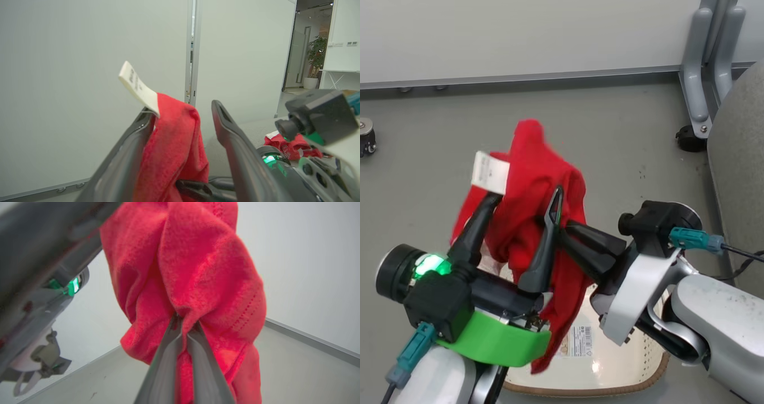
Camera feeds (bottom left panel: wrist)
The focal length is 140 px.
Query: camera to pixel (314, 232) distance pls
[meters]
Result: 0.454 m
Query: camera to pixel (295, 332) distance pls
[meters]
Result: 0.643 m
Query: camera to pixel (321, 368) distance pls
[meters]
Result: 0.545 m
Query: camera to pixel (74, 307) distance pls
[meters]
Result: 0.542 m
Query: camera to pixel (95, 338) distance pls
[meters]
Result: 0.626 m
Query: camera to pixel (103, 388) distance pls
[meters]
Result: 0.541 m
